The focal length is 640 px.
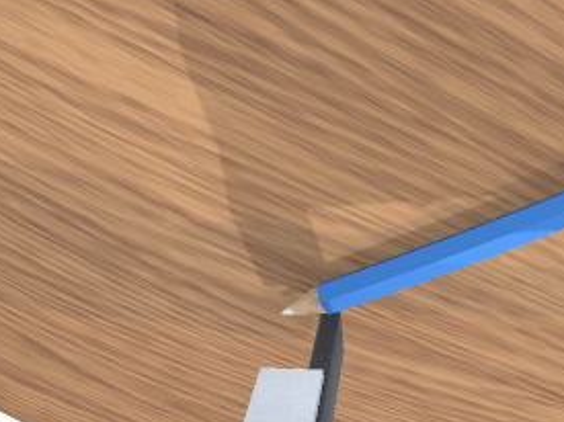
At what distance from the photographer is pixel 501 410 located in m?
0.213

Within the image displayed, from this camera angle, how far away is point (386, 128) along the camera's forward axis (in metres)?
0.154

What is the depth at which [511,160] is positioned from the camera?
15.5 centimetres

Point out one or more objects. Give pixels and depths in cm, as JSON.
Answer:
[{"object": "pencil", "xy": [530, 220], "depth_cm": 15.5}]

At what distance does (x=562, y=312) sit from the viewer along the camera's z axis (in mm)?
183

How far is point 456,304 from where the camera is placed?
18.5cm

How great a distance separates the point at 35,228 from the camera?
0.621 feet

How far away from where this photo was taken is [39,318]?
213 mm

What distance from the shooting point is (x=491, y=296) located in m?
0.182
